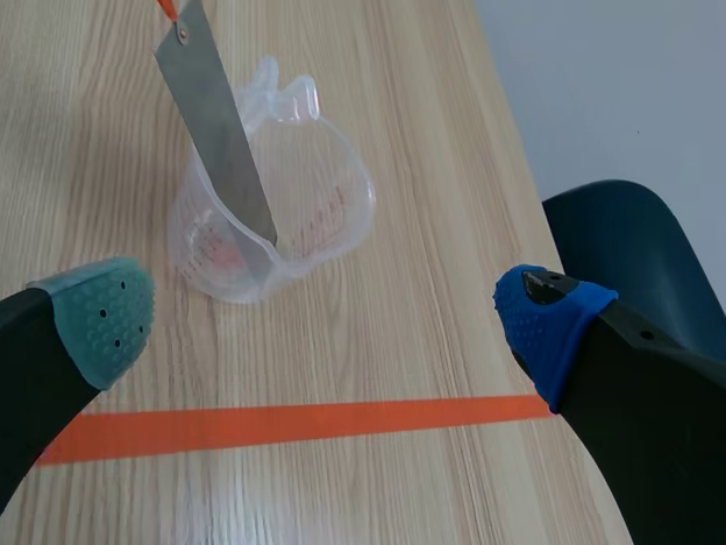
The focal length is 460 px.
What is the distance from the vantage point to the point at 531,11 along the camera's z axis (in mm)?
856

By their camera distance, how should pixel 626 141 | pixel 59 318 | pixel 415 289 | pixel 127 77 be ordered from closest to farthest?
pixel 59 318, pixel 127 77, pixel 415 289, pixel 626 141

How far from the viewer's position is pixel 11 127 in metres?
0.233

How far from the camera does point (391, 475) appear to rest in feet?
0.933

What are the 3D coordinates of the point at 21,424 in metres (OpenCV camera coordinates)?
(-0.066, 0.029, 0.087)

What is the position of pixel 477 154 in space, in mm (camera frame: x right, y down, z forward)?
(128, -132, 505)

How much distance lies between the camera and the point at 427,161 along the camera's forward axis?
44.3cm

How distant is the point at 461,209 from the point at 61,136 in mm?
327

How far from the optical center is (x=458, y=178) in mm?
464

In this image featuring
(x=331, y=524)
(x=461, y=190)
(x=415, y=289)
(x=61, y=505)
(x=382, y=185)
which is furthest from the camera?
(x=461, y=190)

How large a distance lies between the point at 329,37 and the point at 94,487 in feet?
1.308

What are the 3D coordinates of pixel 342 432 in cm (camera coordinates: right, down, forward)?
(-1.2, 9.7, 27.6)

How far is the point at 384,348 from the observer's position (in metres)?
0.320

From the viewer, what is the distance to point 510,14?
88.1 centimetres

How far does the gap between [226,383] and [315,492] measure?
78mm

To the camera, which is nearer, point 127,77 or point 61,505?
point 61,505

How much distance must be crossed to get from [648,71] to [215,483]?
3.138 ft

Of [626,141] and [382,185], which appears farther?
[626,141]

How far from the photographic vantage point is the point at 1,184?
221 millimetres

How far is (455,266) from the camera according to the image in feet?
1.327

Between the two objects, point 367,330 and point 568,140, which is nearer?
point 367,330

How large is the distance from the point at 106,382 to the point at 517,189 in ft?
1.645

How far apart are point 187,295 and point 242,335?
0.125ft
